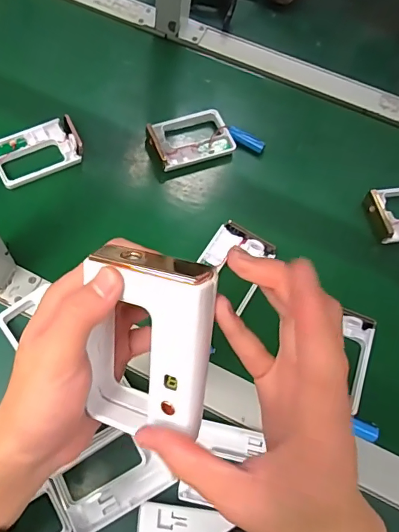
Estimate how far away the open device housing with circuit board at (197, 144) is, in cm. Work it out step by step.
Edges: (154, 148), (227, 128)
Physical span ≈ 9.5 cm
Span in the image = √((227 − 154)² + (148 − 128)²) = 76 px
Focal length ≈ 440 px
Depth = focal length × physical span ÷ span in the image = 440 × 9.5 ÷ 76 = 55.0 cm
